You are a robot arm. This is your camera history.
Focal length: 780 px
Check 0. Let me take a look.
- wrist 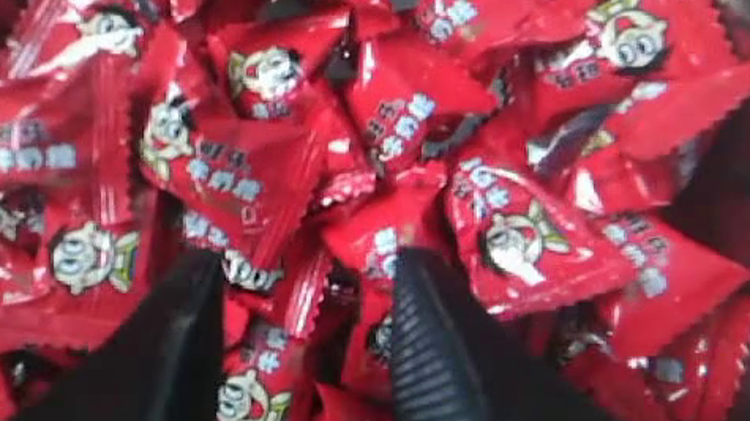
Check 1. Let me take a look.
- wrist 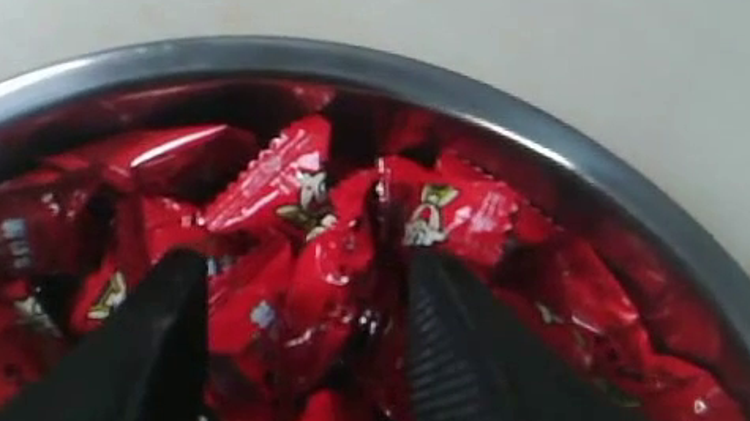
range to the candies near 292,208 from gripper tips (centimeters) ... 3
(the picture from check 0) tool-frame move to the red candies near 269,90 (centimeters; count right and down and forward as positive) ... (-1, -2, 4)
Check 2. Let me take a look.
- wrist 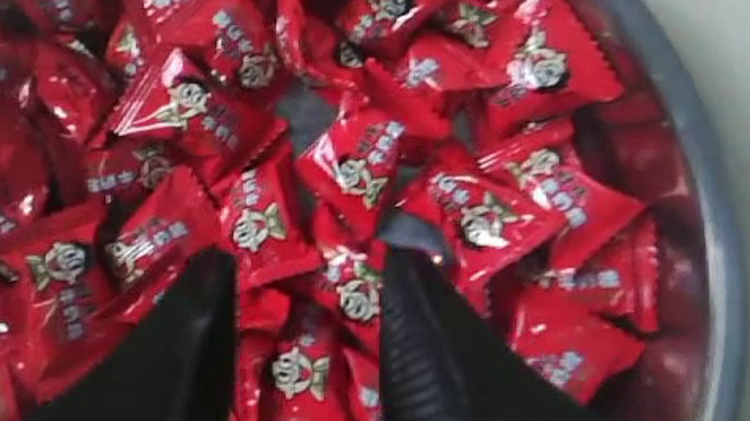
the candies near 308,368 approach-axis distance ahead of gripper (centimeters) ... 6
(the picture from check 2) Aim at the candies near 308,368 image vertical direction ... down
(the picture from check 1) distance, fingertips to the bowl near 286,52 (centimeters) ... 5
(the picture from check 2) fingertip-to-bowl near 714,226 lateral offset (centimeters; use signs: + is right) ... 9
